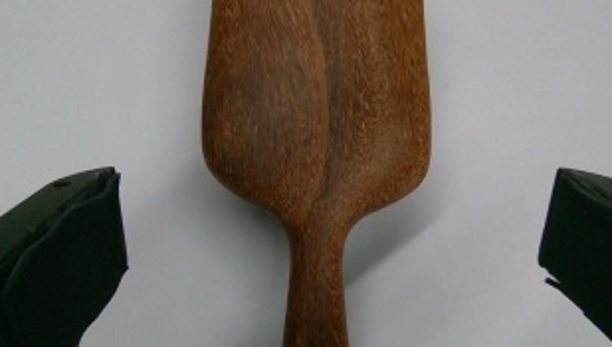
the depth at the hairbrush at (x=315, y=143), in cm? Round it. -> Estimated at 14 cm.
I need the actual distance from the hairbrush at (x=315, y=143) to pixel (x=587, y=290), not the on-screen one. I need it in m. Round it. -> Looks like 0.09 m.
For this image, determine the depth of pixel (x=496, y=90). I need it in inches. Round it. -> About 8 in.
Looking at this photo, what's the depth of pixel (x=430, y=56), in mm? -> Around 212 mm.
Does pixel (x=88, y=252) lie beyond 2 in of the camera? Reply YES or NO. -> YES
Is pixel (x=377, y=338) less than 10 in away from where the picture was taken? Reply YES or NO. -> YES
